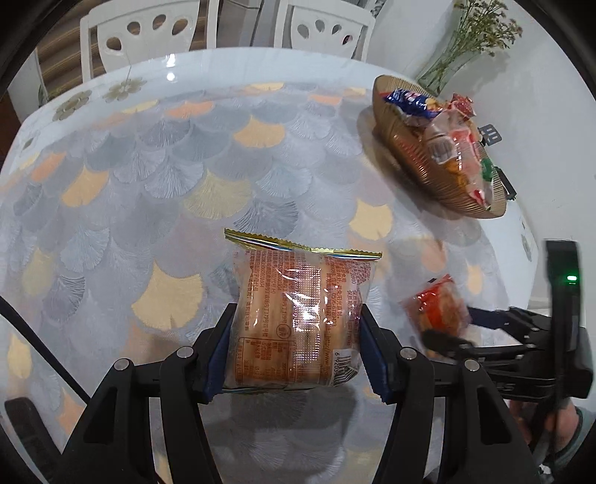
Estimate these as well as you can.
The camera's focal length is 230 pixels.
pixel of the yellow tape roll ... not in this picture
the spot at <146, 207> camera depth ... 156mm
